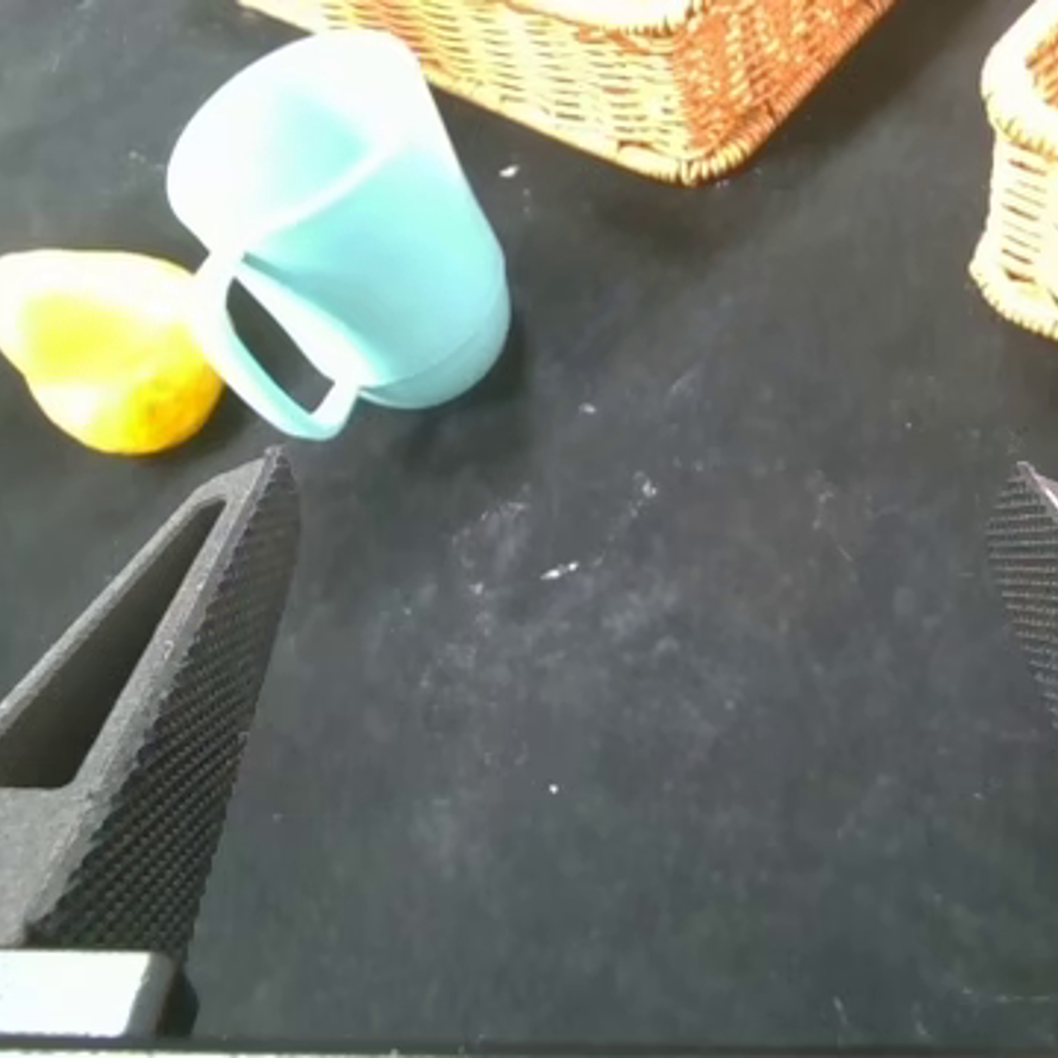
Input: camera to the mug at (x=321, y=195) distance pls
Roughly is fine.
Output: 25 cm
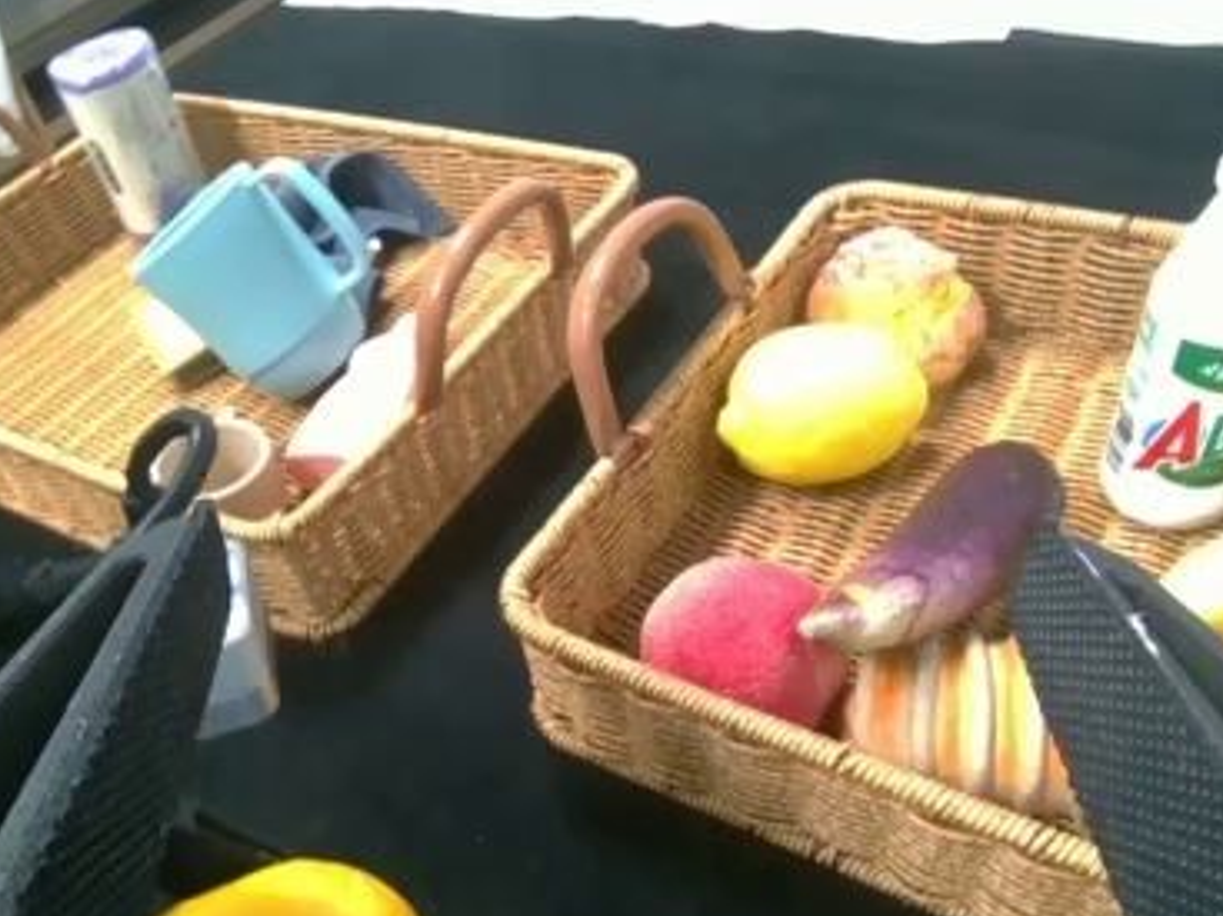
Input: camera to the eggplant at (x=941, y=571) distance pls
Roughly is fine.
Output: 34 cm
